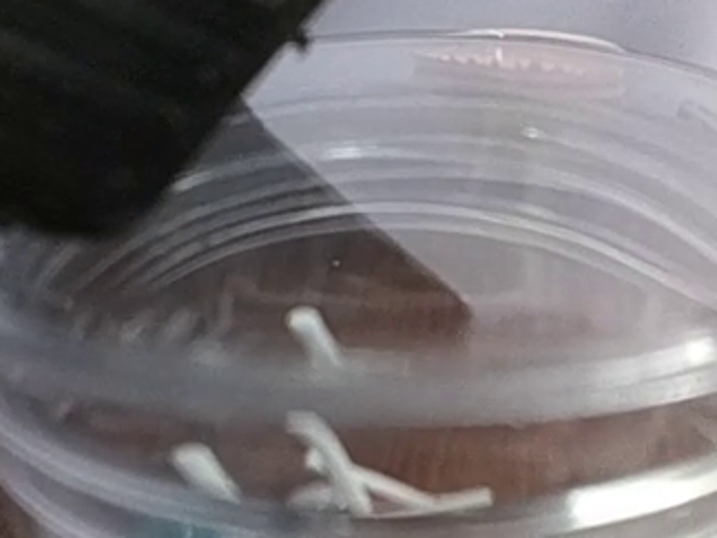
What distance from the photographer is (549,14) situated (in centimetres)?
53.5

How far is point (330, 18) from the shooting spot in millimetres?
554

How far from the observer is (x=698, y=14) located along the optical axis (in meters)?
0.521

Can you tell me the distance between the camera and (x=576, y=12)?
0.533 meters

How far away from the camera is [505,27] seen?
54.4 cm
